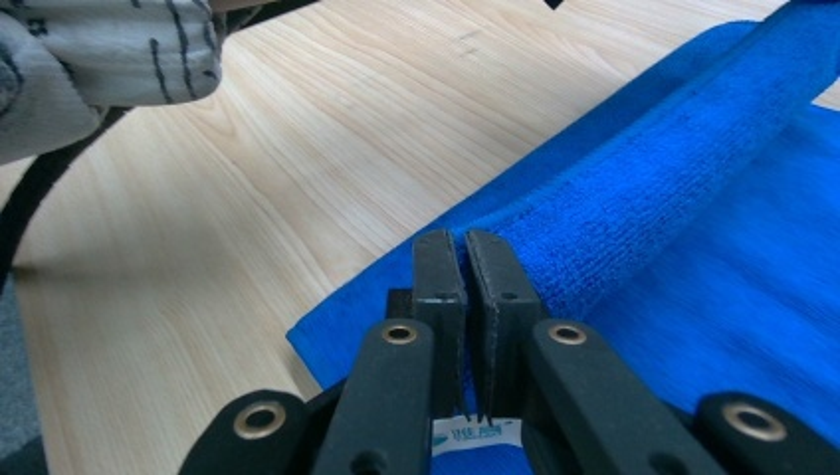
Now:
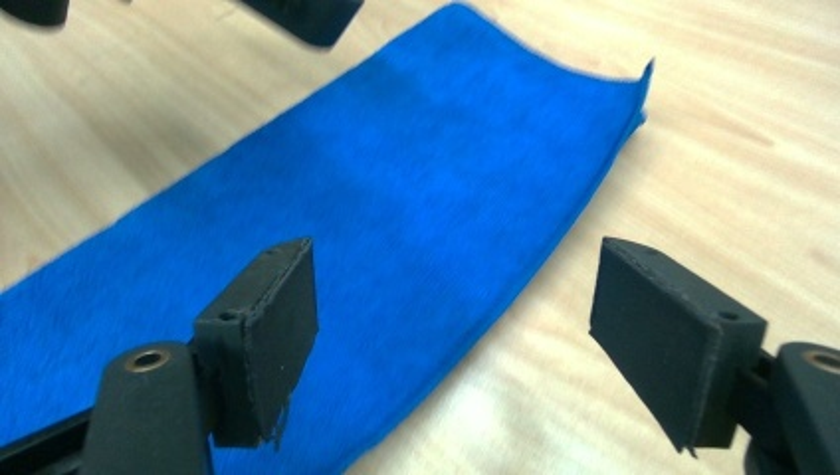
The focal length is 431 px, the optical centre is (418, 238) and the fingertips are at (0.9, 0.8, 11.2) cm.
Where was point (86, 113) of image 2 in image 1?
[364, 135]
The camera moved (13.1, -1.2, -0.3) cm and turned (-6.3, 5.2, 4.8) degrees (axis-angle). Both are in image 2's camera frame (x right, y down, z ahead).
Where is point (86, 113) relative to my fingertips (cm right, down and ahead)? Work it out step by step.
Match in image 1: (364, 135)
Lens distortion: small
With the camera's turn undone = (364, 135) rotated by (6.3, -5.2, -4.8) degrees = (310, 88)
Shift in x = 310 - 86 = 224 px
Pixels from centre = 310 - 418 = -108 px
Depth = (focal length * move right - pixels from centre * move ahead) / shift = (431 * 13.1 - (-108) * (-0.3)) / 224 = (5646.1 - 32.4) / 224 = 5613.7 / 224 = 25.1 cm
Right of the camera ~ -19.5 cm
Down from the camera ~ -7.4 cm
Offset = (right, down, depth) - fingertips = (-19.5, -7.4, 25.1) - (0.9, 0.8, 11.2) = (-20.4, -8.2, 13.9) cm
Is that point where the fingertips would close? no
